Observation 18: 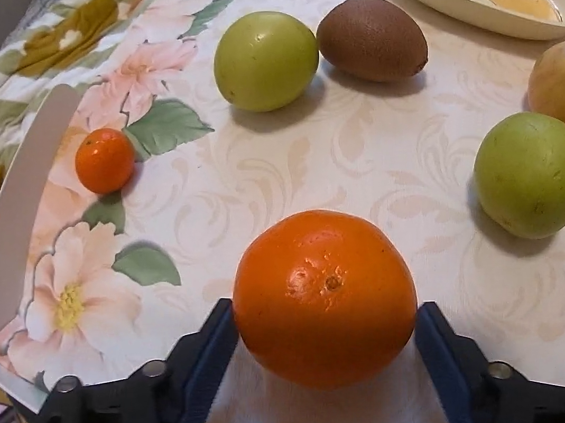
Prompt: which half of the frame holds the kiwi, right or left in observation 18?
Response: right

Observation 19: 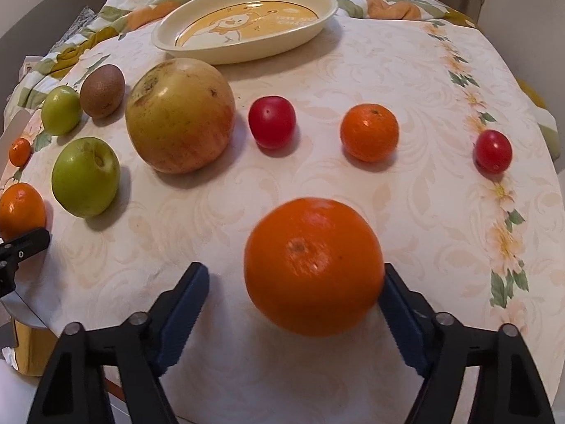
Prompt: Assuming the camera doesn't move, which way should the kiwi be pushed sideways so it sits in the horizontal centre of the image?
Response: right

